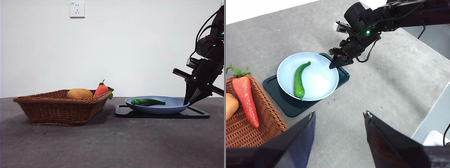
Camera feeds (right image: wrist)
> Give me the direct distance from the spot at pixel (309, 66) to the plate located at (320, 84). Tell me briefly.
About 3.6 inches apart.
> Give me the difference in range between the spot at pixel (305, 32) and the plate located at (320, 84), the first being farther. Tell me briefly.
Something like 6.4 inches.
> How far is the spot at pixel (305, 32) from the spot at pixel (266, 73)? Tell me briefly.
Close to 11.0 inches.
